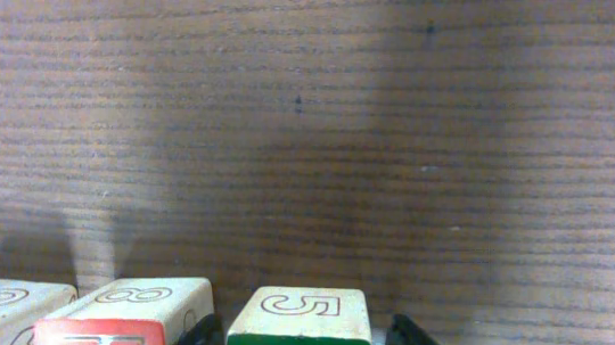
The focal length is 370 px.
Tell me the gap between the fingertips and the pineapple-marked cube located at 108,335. 4.4 centimeters.
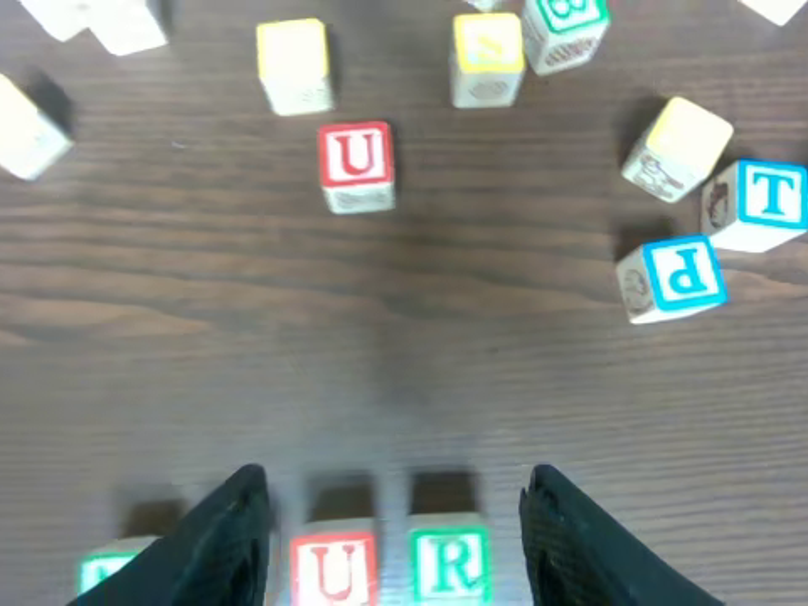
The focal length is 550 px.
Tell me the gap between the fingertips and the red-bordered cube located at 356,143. 17.8 centimeters.
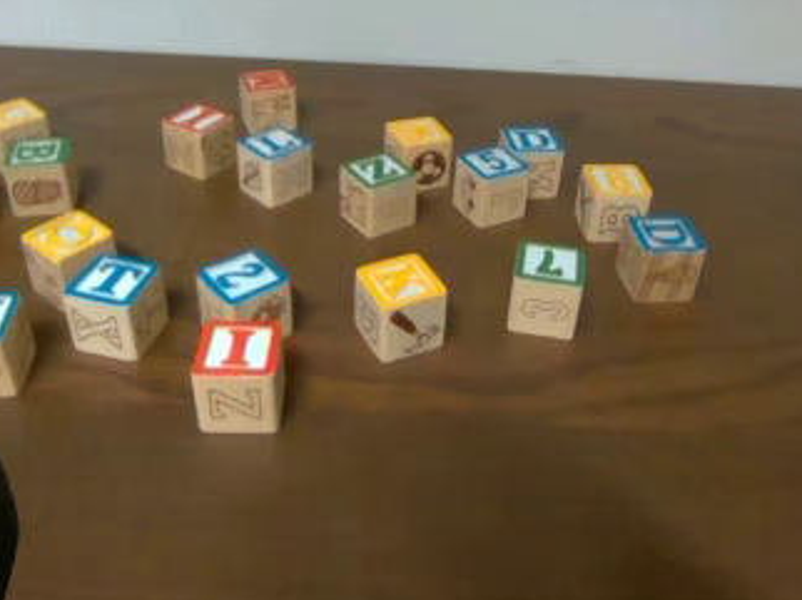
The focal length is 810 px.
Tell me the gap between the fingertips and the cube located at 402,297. 23.4 centimeters.
